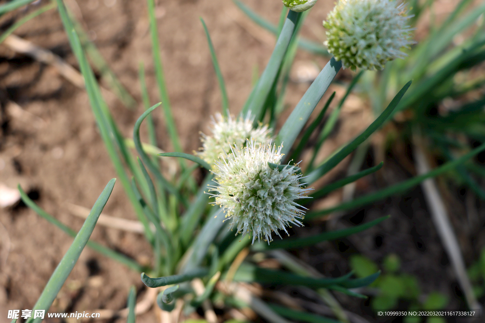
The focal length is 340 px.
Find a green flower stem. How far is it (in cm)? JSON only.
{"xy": [271, 67], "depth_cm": 19.7}
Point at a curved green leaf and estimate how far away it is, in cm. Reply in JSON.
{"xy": [173, 278], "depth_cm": 18.8}
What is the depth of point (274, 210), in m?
0.175
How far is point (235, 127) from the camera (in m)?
0.203
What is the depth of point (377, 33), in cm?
16.5
